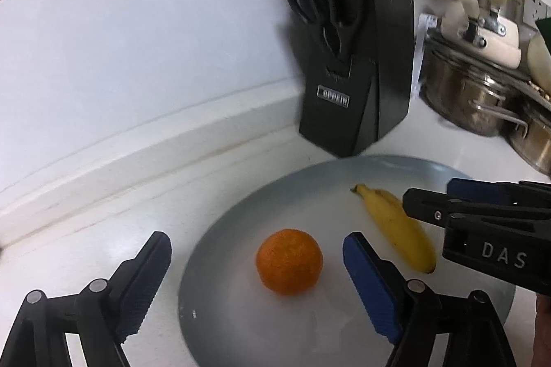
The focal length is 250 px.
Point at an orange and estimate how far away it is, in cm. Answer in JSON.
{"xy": [289, 262], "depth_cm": 14.8}
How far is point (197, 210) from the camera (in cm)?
23.5
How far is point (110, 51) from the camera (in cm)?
18.6
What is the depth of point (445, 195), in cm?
11.3
